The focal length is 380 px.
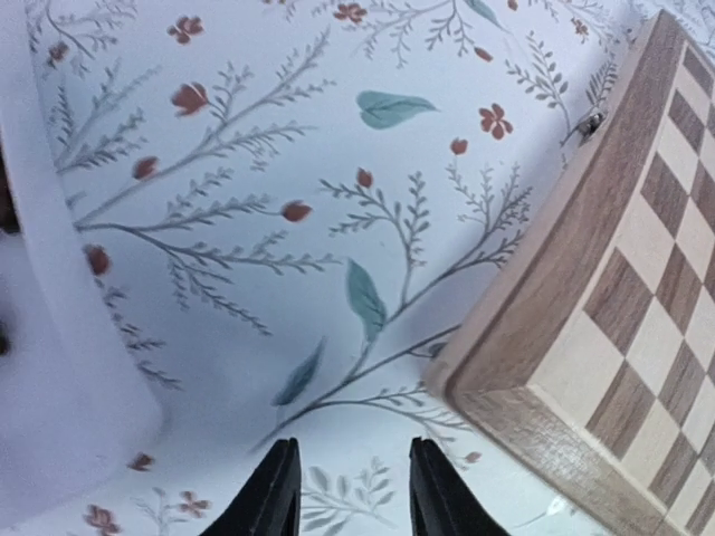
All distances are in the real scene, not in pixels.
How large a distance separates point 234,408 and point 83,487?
0.259 ft

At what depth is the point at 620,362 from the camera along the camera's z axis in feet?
0.375

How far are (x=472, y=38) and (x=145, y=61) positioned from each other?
0.149 m

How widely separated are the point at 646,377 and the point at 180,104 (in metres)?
0.215

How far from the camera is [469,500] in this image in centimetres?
6.3

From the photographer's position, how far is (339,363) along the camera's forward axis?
5.01 inches

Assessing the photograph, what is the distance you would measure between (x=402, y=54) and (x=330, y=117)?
0.153 ft

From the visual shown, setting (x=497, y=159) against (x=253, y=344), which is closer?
(x=253, y=344)

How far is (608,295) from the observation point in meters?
0.117

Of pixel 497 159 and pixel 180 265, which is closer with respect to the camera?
pixel 180 265

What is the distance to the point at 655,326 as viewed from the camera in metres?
0.119

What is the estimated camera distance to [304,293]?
5.08 inches

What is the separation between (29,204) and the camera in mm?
119

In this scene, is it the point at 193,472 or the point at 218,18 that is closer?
the point at 193,472

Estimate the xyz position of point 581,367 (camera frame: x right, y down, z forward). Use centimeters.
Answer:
(7.8, 3.6, 11.2)

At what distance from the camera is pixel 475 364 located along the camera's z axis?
108mm

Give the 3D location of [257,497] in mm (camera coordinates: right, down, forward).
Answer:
(-19, 47, 64)

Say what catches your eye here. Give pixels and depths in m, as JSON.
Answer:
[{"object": "white tray", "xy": [67, 370], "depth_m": 0.114}]
